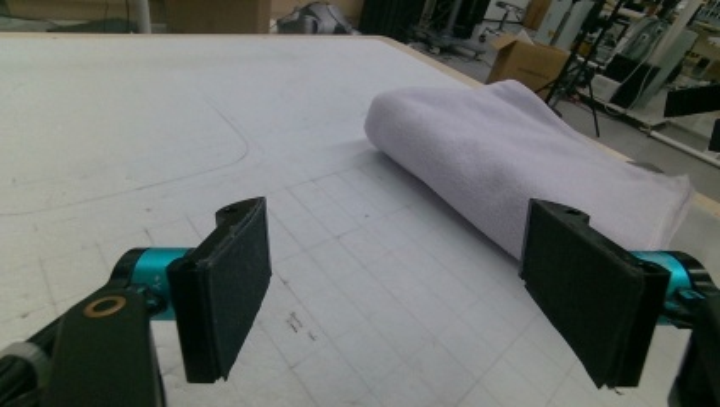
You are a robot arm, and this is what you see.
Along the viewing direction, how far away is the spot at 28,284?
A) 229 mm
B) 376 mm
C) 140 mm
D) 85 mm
C)
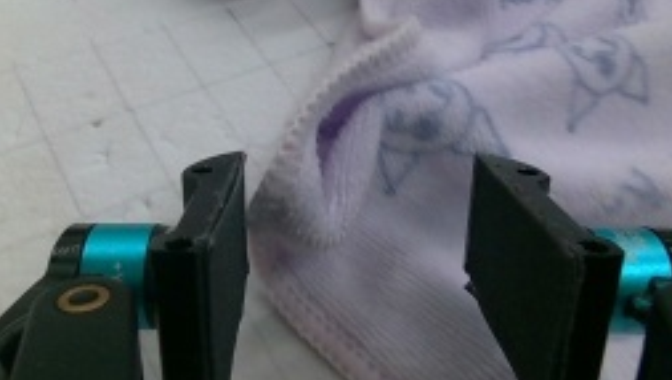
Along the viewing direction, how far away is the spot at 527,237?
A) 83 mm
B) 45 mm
A)
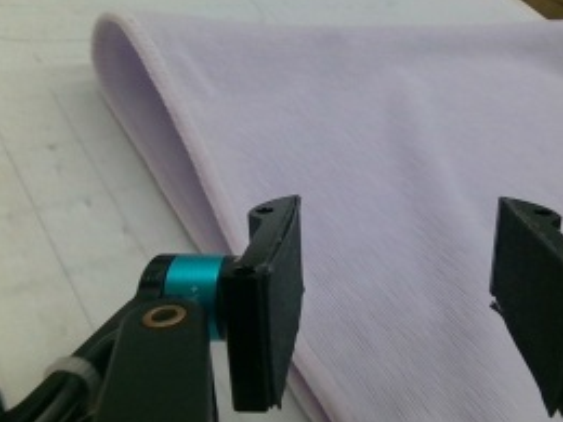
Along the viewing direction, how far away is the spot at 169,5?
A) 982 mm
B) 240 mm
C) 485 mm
B)
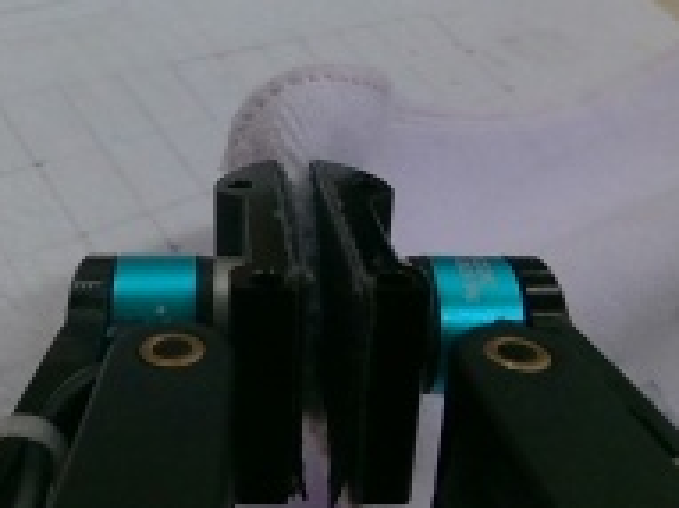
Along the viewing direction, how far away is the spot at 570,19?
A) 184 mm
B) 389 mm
B)
